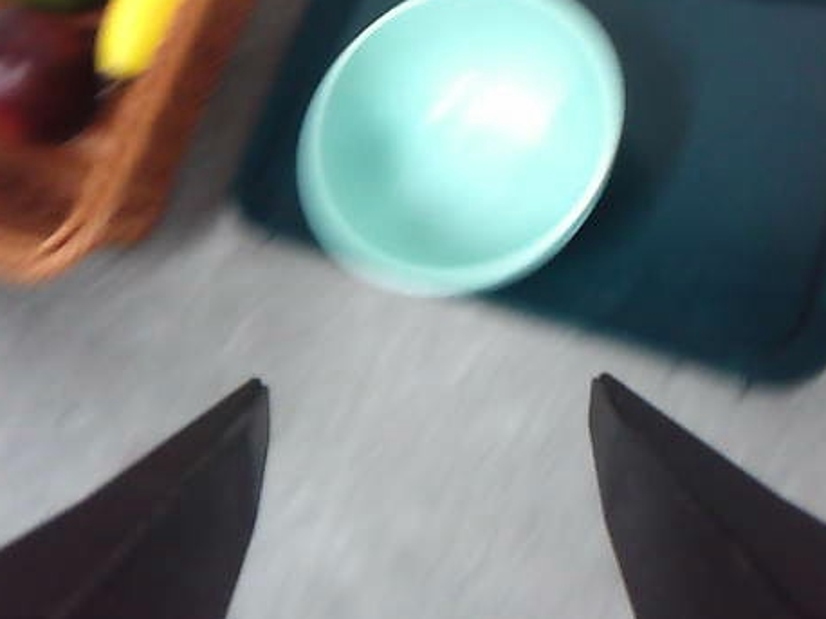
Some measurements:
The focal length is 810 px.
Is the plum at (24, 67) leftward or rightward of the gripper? left
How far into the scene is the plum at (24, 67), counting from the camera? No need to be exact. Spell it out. fifteen inches
